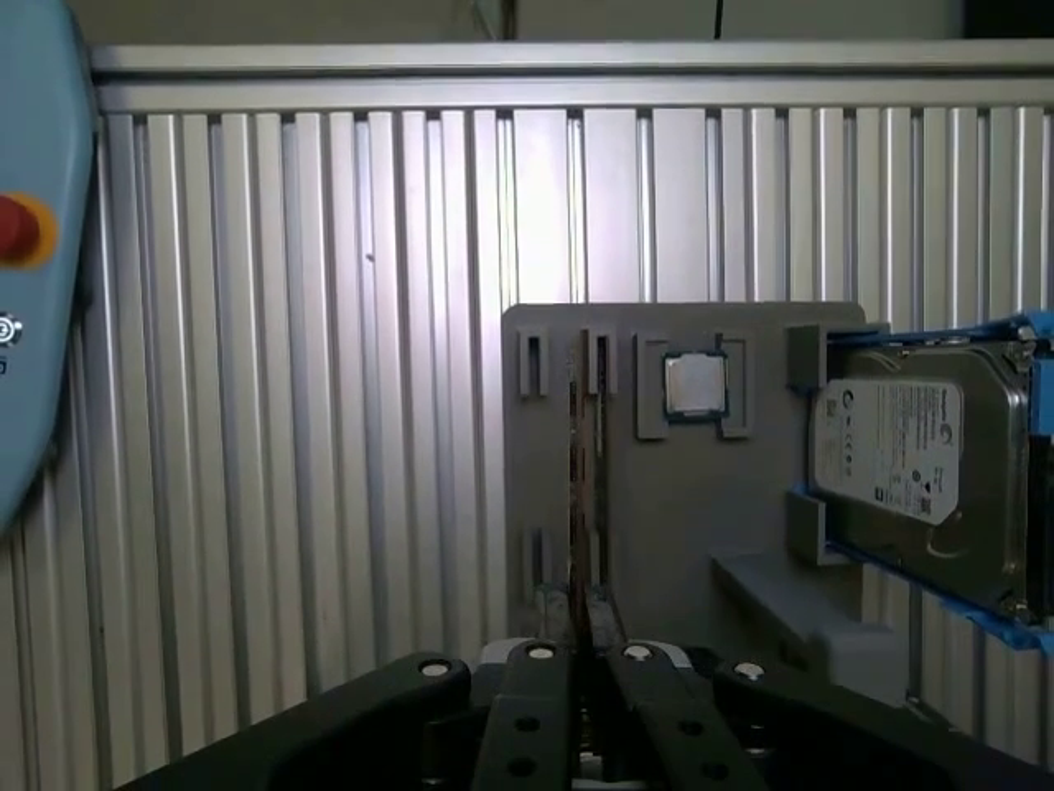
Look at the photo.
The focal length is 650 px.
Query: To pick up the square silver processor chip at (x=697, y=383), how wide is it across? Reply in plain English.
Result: Best guess: 3.3 centimeters.
